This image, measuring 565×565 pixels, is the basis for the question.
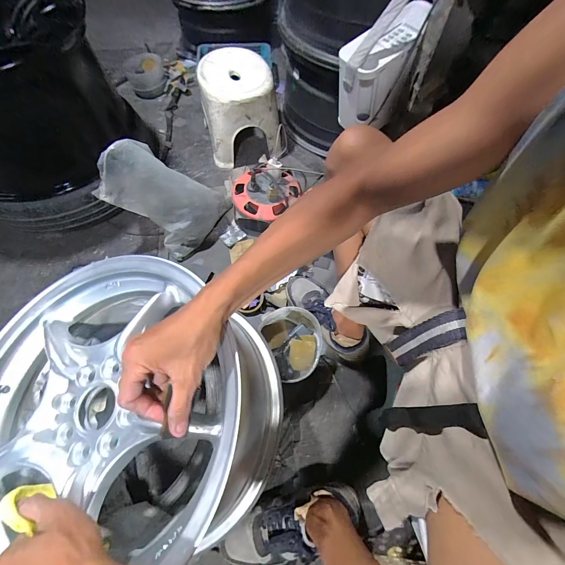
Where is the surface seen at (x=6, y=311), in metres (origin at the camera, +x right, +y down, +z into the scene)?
(-0.739, 0.077, 0.745)

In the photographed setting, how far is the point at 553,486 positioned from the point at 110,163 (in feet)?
2.675

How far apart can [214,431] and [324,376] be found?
40.0 centimetres

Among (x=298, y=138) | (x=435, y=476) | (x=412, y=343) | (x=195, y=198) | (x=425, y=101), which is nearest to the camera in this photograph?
(x=435, y=476)

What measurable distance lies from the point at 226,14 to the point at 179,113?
15.15 inches

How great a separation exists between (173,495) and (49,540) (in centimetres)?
25.1

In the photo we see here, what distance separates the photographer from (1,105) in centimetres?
62.7

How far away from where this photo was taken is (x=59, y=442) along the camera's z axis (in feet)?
1.142

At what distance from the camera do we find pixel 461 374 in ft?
1.065

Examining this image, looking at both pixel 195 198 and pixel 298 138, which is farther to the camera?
pixel 298 138

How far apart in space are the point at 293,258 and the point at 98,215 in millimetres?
737

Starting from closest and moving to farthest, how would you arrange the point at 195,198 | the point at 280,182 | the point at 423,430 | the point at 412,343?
the point at 423,430
the point at 412,343
the point at 195,198
the point at 280,182

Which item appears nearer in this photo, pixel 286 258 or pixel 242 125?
pixel 286 258

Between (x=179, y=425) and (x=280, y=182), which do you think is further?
(x=280, y=182)

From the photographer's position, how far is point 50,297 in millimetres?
421

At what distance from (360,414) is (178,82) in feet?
4.215

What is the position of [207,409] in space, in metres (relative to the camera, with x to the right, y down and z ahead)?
(-0.139, 0.237, 0.518)

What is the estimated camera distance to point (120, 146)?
0.609 metres

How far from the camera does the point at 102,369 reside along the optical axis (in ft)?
1.233

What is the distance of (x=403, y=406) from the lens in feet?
1.307

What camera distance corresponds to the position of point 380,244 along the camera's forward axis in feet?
1.523

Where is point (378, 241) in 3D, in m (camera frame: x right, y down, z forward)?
(0.160, -0.069, 0.463)

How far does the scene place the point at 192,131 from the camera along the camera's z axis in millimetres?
1016
